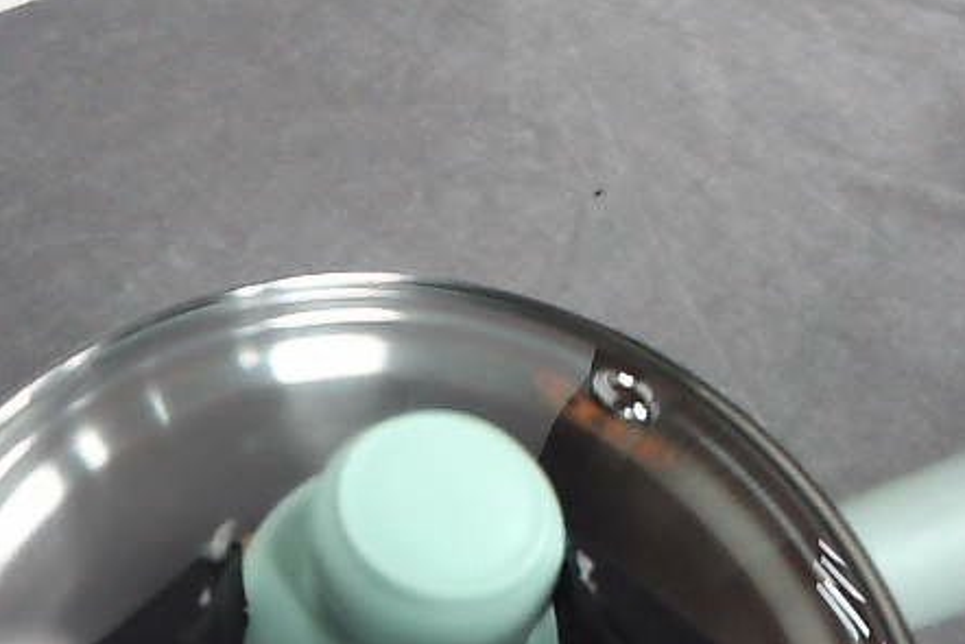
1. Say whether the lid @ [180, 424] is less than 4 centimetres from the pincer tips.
no
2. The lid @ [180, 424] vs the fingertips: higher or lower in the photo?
higher
